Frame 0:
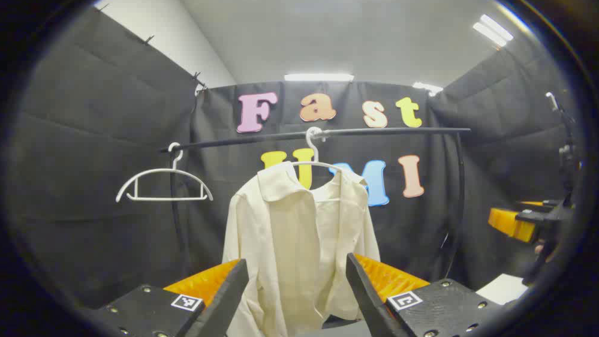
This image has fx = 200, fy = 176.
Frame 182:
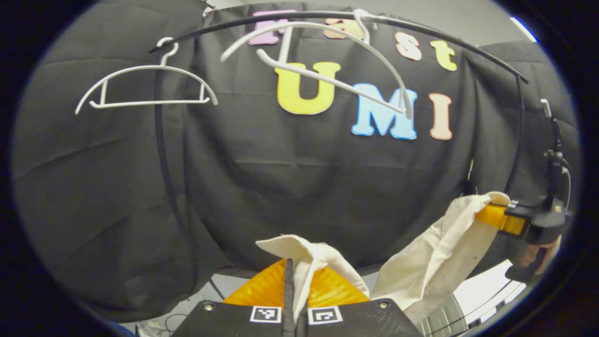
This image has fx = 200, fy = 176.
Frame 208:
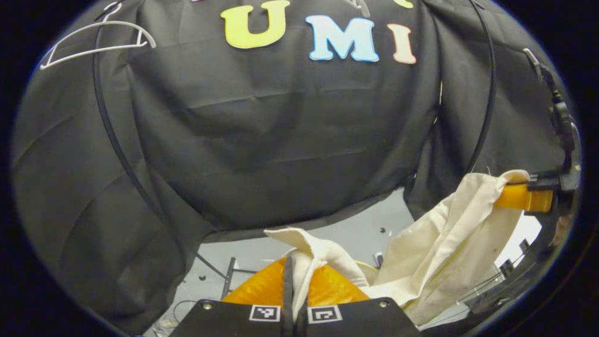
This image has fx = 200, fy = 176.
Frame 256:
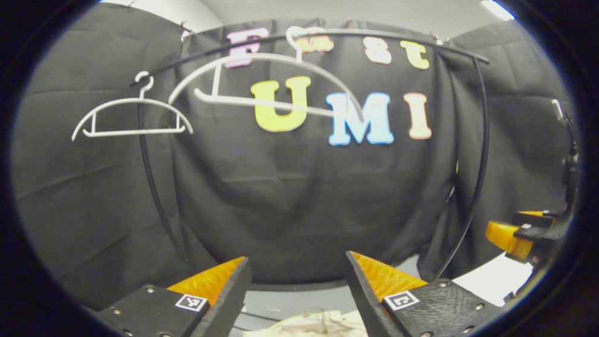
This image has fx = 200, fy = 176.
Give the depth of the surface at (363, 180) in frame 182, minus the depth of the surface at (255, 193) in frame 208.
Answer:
-17 cm.
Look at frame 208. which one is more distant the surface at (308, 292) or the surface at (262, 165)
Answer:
The surface at (262, 165).
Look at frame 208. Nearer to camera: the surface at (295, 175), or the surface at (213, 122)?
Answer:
The surface at (213, 122).
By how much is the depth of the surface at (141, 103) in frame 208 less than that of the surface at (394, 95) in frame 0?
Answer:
43 cm.
